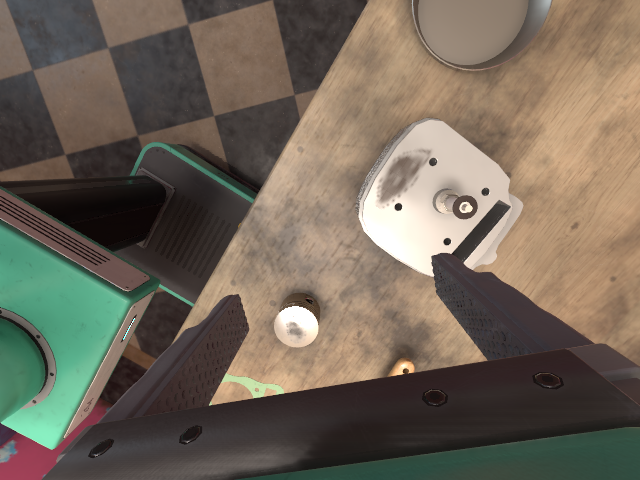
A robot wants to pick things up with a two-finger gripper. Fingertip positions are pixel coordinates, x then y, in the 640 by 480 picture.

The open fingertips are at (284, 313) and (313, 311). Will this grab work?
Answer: No

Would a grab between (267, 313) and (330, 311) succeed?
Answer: Yes

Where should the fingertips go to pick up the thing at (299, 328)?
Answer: [[270, 309], [327, 323]]

